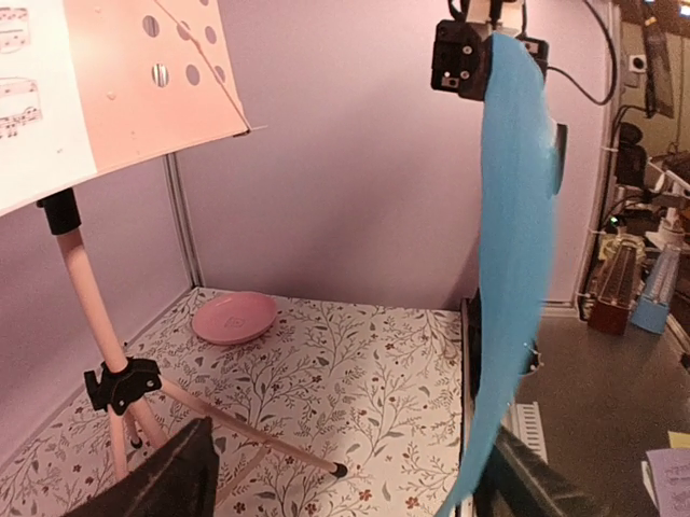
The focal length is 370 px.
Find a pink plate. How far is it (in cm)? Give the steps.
Pixel: (233, 318)
Endpoints: (193, 329), (276, 308)
Size in pixels = sqrt((276 - 193)**2 + (329 - 308)**2) = 86 px
True size ~ 19.5 cm
Distance from the camera = focal length * true size / size in pixels = 370 * 19.5 / 86 = 83.9 cm
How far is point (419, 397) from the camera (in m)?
0.575
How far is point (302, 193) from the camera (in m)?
0.832
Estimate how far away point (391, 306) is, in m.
0.889
